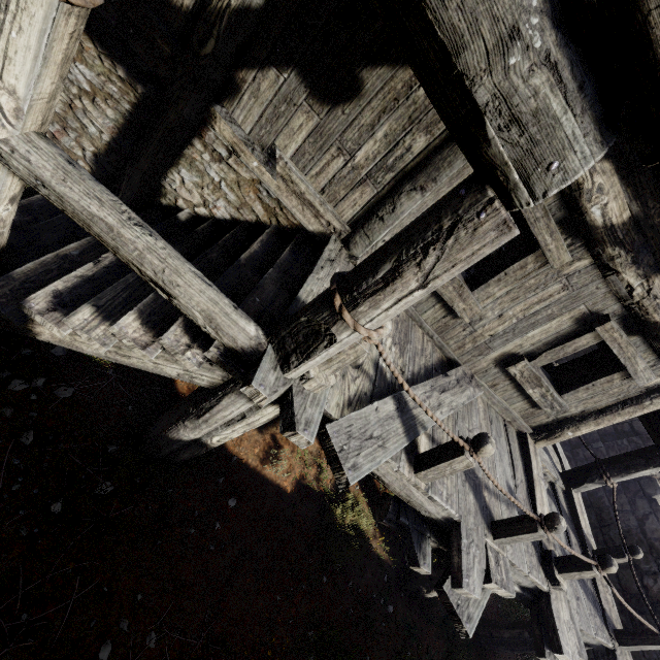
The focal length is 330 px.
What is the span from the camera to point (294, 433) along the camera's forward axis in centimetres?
241

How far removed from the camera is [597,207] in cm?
346

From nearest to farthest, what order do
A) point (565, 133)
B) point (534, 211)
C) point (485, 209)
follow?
1. point (565, 133)
2. point (485, 209)
3. point (534, 211)

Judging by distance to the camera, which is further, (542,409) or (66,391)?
(542,409)

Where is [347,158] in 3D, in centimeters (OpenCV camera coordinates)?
(19, -190, 364)

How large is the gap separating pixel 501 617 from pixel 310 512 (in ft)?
17.6

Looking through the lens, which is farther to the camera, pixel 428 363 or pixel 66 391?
pixel 428 363

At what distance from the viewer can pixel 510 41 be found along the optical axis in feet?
4.14

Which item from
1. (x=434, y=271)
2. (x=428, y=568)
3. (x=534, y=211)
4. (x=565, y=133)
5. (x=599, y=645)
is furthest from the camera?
(x=599, y=645)

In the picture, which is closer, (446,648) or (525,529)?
(525,529)

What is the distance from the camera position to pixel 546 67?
4.31 ft

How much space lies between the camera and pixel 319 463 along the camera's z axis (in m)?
5.43

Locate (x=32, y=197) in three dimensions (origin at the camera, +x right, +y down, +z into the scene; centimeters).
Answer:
(-364, -162, 404)

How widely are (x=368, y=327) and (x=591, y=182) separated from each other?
304cm

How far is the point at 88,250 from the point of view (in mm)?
3338

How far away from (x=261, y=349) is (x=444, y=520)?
2.72 metres

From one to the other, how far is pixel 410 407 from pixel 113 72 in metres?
4.78

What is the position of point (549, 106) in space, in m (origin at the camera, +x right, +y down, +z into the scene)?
(0.91, -0.93, 1.38)

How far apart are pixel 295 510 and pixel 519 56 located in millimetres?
5294

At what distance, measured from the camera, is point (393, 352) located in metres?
3.95

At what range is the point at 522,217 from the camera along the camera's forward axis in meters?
5.98

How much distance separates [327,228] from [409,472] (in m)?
2.89

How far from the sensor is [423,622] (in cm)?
554
